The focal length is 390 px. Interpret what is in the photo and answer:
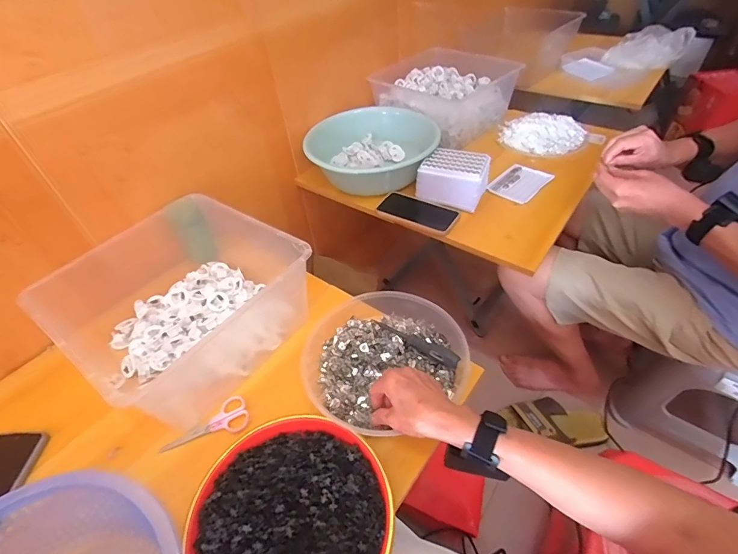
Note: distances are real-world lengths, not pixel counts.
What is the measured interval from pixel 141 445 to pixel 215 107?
0.601 metres

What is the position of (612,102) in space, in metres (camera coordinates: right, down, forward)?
(0.714, -0.512, 1.137)

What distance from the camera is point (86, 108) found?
575 millimetres

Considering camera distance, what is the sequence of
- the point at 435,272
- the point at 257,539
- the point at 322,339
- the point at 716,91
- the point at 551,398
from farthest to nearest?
the point at 716,91, the point at 435,272, the point at 551,398, the point at 322,339, the point at 257,539

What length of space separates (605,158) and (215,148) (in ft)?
2.471

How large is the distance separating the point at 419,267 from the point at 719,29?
175.4 cm

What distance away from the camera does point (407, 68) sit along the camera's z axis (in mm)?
1084

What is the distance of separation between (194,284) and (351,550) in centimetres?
48.9

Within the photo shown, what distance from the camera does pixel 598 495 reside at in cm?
33.5

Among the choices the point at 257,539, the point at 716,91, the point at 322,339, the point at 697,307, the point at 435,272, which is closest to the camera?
the point at 257,539

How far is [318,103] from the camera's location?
0.980 meters

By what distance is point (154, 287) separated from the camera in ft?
2.304

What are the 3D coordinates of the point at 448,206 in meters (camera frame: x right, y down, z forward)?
(0.166, -0.149, 0.815)

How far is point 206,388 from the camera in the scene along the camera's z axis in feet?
1.796

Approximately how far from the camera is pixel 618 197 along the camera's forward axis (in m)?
0.663

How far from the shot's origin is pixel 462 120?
2.988ft

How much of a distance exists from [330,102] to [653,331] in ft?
2.879

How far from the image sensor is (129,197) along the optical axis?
67.8 cm

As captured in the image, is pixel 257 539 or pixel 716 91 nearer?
pixel 257 539

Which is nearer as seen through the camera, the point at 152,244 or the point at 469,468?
the point at 469,468

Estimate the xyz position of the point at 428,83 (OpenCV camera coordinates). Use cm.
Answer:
(15.5, -50.0, 100.2)

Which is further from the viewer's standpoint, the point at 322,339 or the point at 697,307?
the point at 697,307

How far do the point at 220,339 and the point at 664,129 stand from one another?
6.612ft
